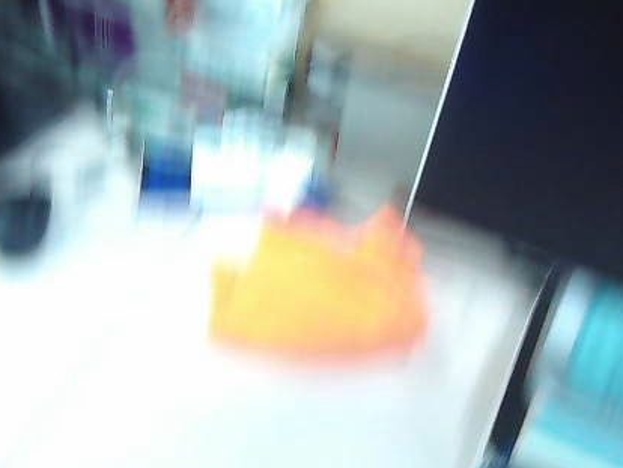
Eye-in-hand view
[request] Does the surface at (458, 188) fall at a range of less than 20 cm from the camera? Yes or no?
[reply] no
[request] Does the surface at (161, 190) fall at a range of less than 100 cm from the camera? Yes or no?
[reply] yes
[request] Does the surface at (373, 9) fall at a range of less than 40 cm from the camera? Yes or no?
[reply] no
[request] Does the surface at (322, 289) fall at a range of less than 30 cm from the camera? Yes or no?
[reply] no
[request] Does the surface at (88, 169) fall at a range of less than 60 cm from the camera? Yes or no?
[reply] no
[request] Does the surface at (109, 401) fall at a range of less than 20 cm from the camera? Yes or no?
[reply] no
